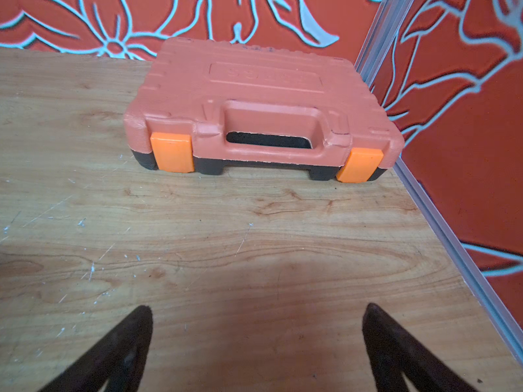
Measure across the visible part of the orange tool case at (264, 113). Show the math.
Actual span ≈ 26.4 cm
Edges: (133, 100), (397, 128)
Span in pixels = √((397 - 133)² + (128 - 100)²) = 265 px
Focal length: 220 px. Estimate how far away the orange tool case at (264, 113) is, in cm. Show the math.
Depth = focal length × actual span / span in pixels = 220 × 26.4 / 265 = 21.9 cm
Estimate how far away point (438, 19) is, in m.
0.29
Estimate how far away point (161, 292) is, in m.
0.16
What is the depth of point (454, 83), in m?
0.27
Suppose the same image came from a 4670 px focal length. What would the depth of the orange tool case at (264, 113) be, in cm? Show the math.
Depth = focal length × actual span / span in pixels = 4670 × 26.4 / 265 = 465.2 cm
